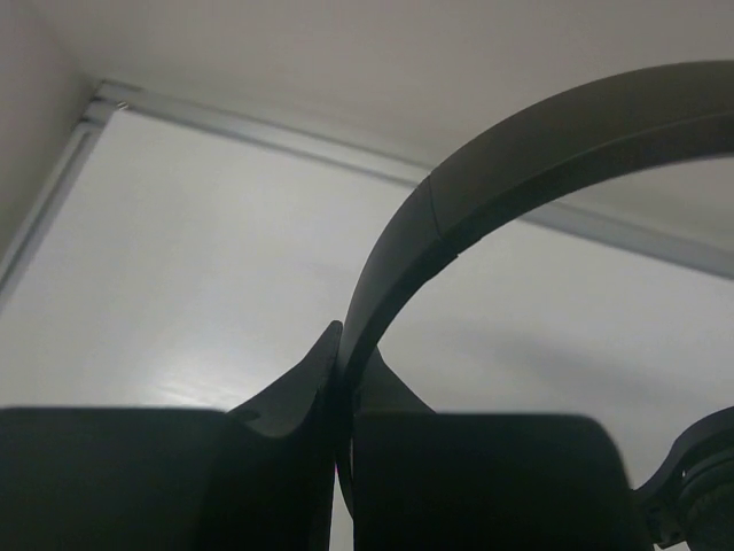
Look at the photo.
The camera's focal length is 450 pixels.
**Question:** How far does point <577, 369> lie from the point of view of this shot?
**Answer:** 16.6 in

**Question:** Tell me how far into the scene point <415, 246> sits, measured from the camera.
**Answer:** 3.2 in

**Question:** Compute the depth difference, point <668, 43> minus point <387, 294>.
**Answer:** 7.7 in

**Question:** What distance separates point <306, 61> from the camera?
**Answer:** 15.1 in

